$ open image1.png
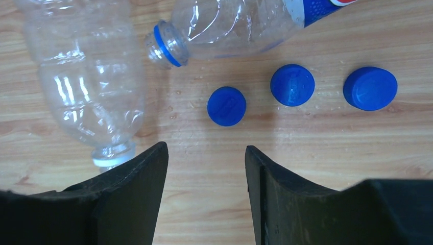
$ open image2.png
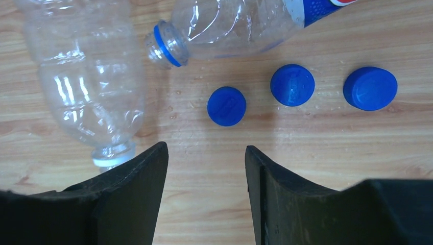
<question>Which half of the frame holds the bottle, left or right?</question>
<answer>Left.</answer>
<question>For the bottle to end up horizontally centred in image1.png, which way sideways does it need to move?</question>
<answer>Right.</answer>
